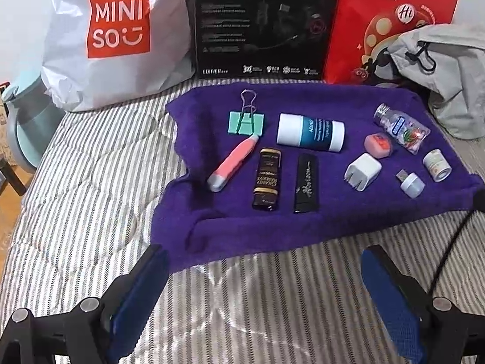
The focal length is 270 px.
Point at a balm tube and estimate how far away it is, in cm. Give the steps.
Location: (295, 131)
Edge pixels: (278, 128), (343, 138)
Size in pixels = √((343 − 278)² + (138 − 128)²) = 66 px
Physical size ≈ 7.5 cm
Depth = focal length × physical size / size in pixels = 270 × 7.5 / 66 = 30.7 cm
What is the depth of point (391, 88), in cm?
38.0
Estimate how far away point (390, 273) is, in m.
0.089
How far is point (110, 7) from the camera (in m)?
0.243
